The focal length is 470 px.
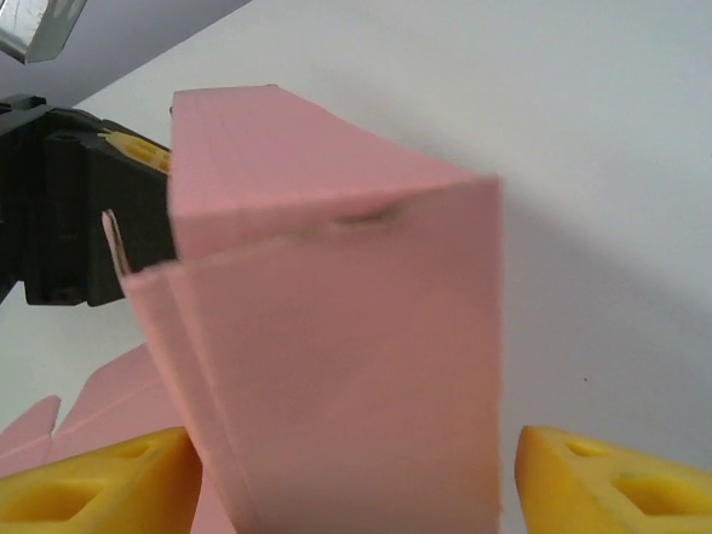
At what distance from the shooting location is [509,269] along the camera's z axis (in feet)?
0.831

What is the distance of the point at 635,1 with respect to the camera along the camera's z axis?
35.2 centimetres

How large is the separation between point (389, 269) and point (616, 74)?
12.97 inches

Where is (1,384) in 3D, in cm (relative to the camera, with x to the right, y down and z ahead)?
(-23.1, 7.7, 30.6)

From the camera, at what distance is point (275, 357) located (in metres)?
0.065

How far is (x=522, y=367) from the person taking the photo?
0.222 metres

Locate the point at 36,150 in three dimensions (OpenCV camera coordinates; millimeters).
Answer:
(-106, -38, 155)

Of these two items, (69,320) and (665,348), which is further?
(69,320)

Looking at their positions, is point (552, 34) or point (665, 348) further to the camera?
point (552, 34)

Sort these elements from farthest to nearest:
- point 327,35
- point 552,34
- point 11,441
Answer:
1. point 327,35
2. point 552,34
3. point 11,441

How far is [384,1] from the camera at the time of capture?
45.5 centimetres

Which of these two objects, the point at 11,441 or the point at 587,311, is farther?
the point at 11,441

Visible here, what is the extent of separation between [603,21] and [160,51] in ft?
1.620

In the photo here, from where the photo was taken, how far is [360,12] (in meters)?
0.455

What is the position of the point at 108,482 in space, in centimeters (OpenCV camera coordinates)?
(-3.6, 3.2, 6.9)

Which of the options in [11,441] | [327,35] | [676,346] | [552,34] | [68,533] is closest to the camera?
[68,533]

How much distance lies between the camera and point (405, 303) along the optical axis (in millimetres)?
66

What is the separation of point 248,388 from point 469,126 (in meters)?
0.297

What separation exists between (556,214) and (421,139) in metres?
0.110

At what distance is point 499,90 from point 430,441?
1.035ft

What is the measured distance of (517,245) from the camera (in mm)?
260

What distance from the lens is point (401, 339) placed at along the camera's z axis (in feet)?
0.224
